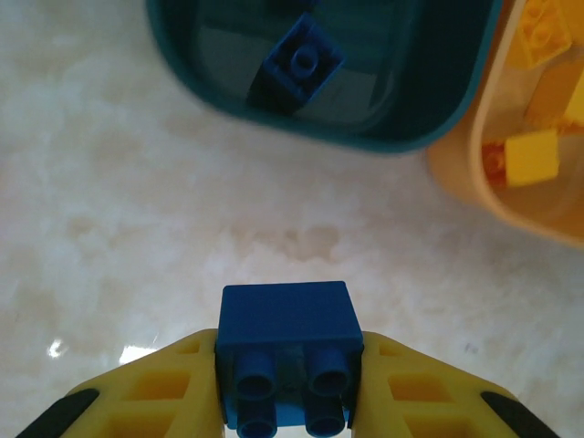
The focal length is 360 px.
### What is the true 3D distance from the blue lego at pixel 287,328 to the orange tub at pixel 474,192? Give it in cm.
About 16.3 centimeters.

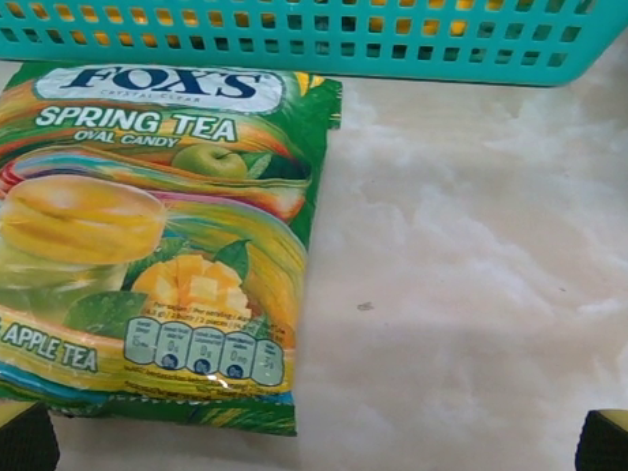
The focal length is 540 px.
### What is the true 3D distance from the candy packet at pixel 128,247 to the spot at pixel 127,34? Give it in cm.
About 12.2 centimeters.

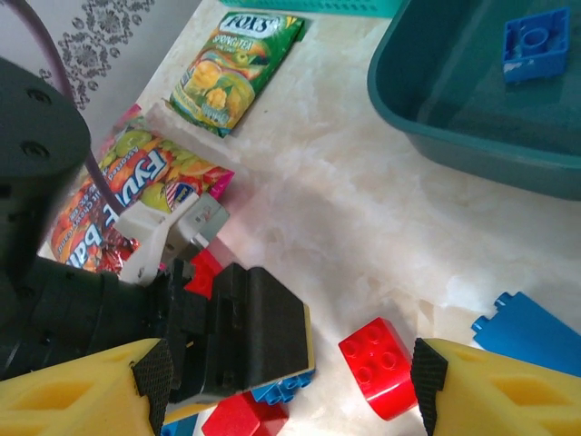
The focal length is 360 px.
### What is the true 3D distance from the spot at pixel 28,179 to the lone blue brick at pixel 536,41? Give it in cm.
About 26.9 centimeters.

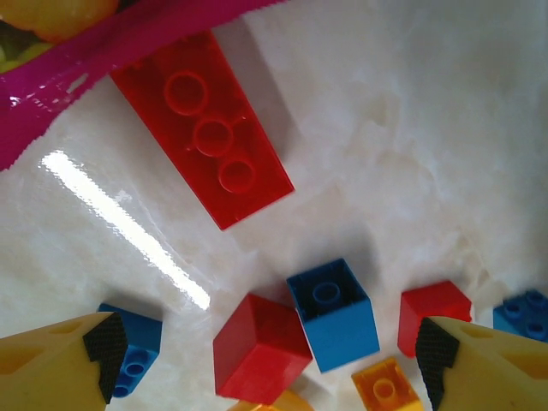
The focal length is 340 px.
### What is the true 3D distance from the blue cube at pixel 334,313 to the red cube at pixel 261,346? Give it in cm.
About 3.5 centimeters.

